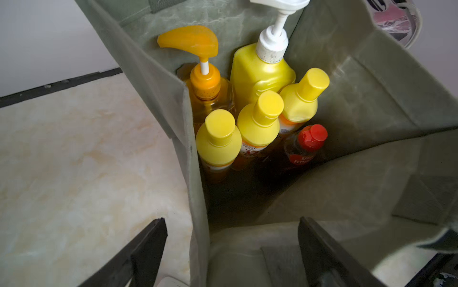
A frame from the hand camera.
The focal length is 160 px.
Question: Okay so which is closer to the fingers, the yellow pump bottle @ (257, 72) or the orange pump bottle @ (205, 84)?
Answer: the orange pump bottle

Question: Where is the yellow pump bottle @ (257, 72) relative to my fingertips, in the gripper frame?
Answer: right by 3.4 cm / up by 6.6 cm / forward by 15.0 cm

